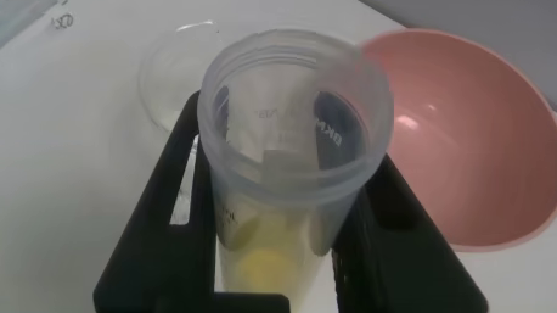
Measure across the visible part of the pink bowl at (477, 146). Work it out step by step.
Actual span: about 14.8 cm
Opposite edges: (404, 30), (537, 234)
Apparent span = sqrt((537 - 404)^2 + (234 - 30)^2) = 244 px
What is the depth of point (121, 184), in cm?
28.7
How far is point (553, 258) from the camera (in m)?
0.289
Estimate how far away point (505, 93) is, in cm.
27.2
